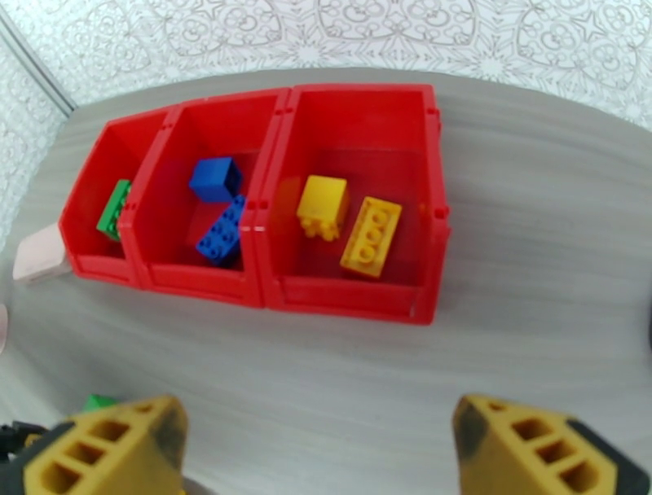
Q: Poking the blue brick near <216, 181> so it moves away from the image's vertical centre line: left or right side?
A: Right.
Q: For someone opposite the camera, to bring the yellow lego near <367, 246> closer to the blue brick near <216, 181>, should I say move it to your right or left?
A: Right.
